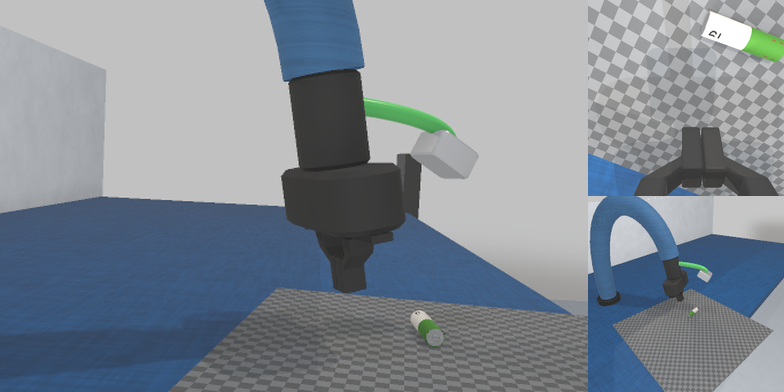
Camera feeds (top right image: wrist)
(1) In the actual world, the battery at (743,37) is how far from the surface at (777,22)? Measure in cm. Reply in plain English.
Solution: In the real scene, the battery at (743,37) and the surface at (777,22) are separated by 2.9 cm, point to point.
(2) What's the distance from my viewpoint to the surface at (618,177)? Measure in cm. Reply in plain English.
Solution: In this image, the depth of the surface at (618,177) is roughly 18.5 cm.
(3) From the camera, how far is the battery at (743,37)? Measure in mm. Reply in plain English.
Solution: The battery at (743,37) is at a depth of 112 mm.
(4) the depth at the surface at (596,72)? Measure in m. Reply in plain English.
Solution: From where the picture was taken, the surface at (596,72) is about 0.134 m away.
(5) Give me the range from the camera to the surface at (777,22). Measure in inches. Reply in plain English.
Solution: Measured from the camera, the surface at (777,22) is 4.8 in away.
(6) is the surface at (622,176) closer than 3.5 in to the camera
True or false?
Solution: false
